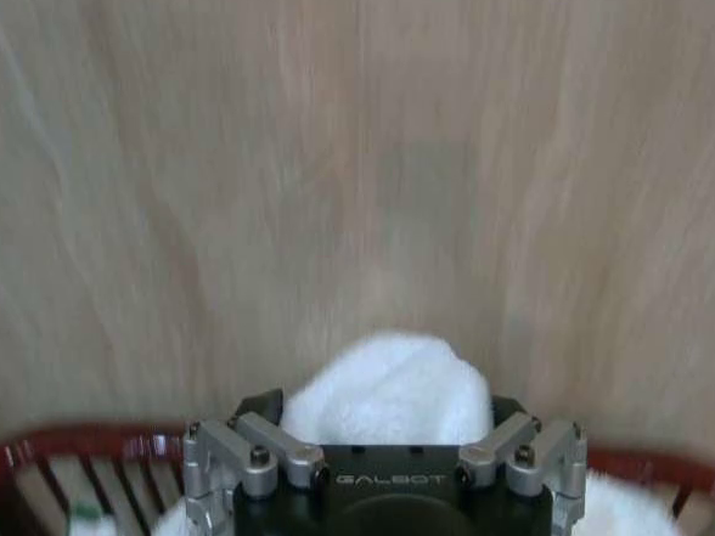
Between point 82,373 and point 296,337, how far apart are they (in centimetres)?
12.6

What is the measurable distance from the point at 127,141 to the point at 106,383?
4.59 inches

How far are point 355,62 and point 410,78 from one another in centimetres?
2.2

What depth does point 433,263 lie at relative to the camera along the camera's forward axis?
0.188 meters

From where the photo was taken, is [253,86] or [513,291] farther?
[513,291]

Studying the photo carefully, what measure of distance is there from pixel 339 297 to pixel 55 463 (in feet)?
0.570

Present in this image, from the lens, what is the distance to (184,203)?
0.583 ft

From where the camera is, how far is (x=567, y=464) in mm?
158

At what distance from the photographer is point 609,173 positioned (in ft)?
0.550

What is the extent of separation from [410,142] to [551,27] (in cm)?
6.0

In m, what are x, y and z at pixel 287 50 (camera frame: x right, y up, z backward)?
(-0.026, 0.062, -0.150)

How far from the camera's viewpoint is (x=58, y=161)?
170 mm

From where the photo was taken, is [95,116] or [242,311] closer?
[95,116]

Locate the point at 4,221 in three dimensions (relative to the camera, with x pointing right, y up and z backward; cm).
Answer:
(-16.4, 1.6, -18.3)

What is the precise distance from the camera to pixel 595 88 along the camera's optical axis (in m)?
0.153

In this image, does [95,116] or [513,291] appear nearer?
[95,116]

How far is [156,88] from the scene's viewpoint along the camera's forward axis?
0.515 feet

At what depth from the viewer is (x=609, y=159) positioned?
165mm

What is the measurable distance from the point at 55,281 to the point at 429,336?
19.0 cm

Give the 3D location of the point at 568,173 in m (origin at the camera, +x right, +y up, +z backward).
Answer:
(0.090, 0.030, -0.168)

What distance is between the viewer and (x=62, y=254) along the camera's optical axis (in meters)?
0.190
